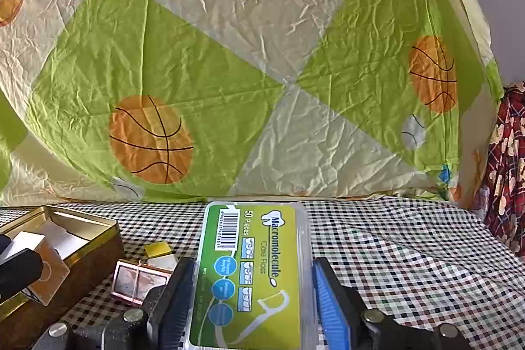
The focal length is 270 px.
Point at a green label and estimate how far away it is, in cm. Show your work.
Position in the image: (247, 290)
Endpoints: (197, 276), (298, 278)
Size in the image = √((298 - 197)² + (278 - 276)²) = 101 px
True size ≈ 4.2 cm
Depth = focal length × true size / size in the image = 270 × 4.2 / 101 = 11.2 cm
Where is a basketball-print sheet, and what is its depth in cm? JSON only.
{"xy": [167, 48], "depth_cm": 37.7}
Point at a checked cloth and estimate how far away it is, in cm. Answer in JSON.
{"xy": [426, 262], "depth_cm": 27.7}
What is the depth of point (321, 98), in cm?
41.6
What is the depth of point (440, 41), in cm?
37.1
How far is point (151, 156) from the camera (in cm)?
43.3
